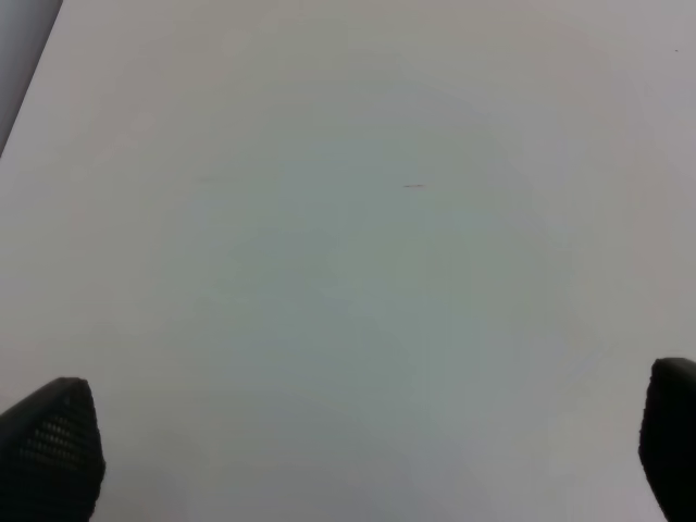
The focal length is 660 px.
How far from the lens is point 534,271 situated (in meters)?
0.416

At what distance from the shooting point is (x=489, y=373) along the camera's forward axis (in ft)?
1.249

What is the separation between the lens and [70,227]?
0.436 metres

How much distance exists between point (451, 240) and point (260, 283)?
126mm

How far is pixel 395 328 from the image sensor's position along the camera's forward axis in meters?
0.396

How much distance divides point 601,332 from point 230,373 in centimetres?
21.9

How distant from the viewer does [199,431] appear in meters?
0.365

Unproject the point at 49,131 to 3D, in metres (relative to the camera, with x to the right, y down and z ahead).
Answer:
(-0.216, -0.094, 0.479)

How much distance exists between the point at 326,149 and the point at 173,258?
0.132m

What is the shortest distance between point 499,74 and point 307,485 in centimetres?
33.3

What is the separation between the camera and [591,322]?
1.303 ft

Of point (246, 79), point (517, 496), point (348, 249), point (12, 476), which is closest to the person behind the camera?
point (12, 476)

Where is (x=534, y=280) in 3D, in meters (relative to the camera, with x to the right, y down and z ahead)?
(0.114, 0.011, 0.413)

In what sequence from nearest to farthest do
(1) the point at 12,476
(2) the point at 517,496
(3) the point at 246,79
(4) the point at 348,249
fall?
(1) the point at 12,476, (2) the point at 517,496, (4) the point at 348,249, (3) the point at 246,79

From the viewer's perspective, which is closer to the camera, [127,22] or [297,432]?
[297,432]

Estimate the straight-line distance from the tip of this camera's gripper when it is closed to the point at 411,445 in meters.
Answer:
0.251

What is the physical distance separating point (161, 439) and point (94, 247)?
0.457ft

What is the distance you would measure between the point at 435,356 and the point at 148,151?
24.7 cm

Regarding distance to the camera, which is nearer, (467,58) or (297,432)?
(297,432)

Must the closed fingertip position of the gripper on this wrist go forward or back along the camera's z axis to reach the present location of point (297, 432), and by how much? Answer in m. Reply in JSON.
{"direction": "forward", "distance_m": 0.244}

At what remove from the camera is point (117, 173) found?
1.507 feet

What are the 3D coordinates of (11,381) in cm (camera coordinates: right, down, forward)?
(-19.3, 6.8, 38.1)

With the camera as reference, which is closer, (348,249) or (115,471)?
(115,471)

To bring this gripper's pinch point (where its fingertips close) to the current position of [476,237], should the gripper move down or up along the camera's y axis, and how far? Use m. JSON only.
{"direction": "up", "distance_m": 0.044}

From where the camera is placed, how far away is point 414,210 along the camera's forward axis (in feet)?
1.451

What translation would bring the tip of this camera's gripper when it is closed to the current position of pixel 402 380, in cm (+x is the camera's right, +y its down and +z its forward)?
(2.6, 3.9, 25.9)

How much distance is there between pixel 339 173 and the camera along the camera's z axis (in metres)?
0.459
